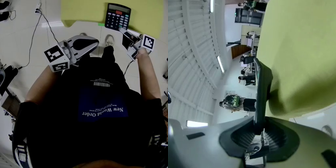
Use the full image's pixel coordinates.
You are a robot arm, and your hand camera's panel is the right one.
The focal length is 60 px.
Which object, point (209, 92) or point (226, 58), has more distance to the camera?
point (226, 58)

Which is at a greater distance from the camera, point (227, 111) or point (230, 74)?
point (230, 74)

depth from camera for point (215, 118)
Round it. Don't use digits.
two hundred seventy-nine centimetres

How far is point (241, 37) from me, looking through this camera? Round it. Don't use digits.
four hundred seventy centimetres

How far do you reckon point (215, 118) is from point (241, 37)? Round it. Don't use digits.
six hundred twenty-four centimetres

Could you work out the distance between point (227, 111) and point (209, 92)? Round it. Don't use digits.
one hundred forty-nine centimetres

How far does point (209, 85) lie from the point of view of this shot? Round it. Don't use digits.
three hundred seven centimetres

